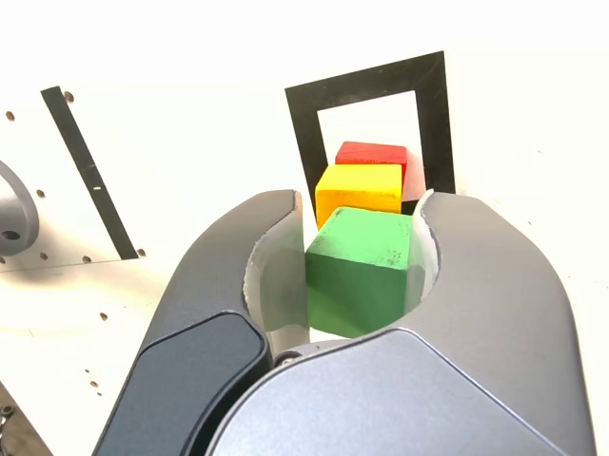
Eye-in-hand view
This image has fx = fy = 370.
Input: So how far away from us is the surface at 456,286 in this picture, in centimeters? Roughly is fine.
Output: approximately 7 cm
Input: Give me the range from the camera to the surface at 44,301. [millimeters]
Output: approximately 392 mm
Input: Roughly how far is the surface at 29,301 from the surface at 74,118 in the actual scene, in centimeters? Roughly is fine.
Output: approximately 23 cm
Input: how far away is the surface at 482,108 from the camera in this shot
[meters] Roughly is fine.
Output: approximately 0.22 m
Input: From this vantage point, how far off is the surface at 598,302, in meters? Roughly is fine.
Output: approximately 0.25 m
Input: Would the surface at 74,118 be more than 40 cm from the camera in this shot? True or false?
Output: false
